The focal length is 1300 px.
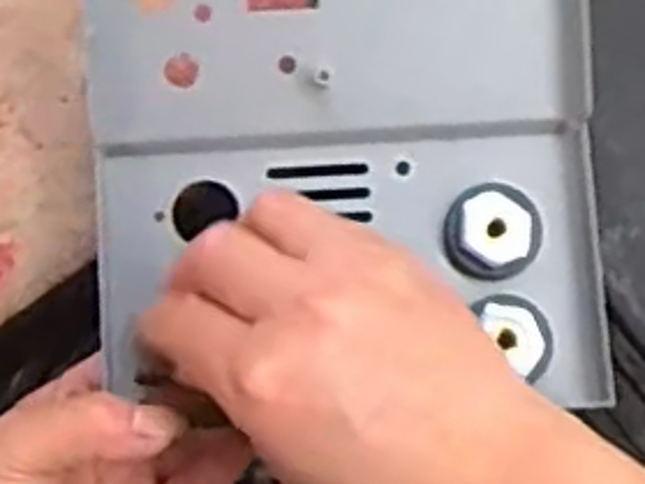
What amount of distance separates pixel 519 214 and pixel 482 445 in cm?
10.0

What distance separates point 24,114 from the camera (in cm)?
46.8

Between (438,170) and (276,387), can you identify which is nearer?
(276,387)

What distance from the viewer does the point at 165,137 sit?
1.383ft

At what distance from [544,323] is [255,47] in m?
0.128

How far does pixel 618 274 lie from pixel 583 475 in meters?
0.127

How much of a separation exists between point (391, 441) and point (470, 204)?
0.101 m

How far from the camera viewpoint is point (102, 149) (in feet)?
1.366

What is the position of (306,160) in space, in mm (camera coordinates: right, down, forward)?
(-5, -27, 428)

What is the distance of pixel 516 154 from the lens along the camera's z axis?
0.426 meters

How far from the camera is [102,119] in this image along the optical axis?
1.363ft

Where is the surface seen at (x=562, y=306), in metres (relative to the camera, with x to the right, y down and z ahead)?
(0.077, 0.021, 0.414)

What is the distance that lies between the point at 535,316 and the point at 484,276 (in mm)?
20

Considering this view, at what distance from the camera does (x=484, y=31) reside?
422 millimetres

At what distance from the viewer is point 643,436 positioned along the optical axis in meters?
0.465

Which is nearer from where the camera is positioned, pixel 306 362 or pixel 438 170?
pixel 306 362

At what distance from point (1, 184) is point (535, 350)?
0.642ft

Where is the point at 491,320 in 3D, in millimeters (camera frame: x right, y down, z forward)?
(53, 25, 409)

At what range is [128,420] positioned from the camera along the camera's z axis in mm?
390

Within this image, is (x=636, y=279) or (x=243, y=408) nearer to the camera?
(x=243, y=408)

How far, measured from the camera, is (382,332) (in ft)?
1.121
